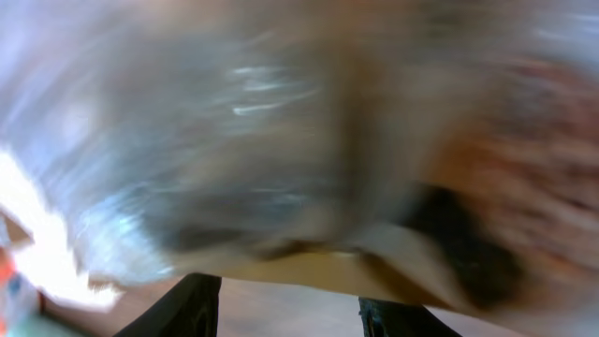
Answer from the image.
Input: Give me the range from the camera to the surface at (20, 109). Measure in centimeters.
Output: about 12.8 cm
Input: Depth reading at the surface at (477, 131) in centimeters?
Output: about 8.4 cm
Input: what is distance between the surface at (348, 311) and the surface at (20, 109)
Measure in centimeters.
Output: about 16.0 cm
